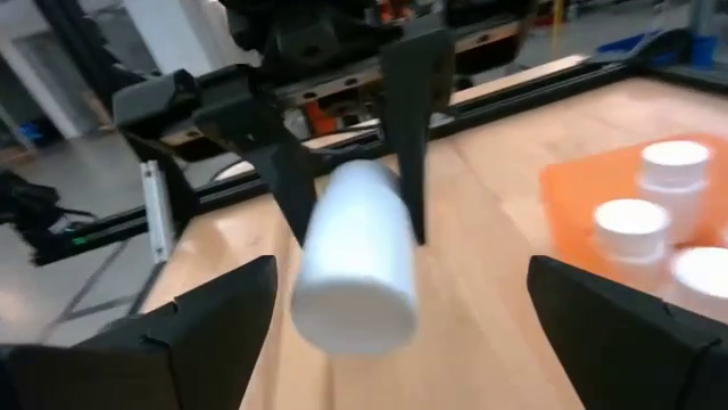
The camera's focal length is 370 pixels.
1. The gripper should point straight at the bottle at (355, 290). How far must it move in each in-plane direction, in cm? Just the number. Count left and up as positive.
+1.3, -0.4
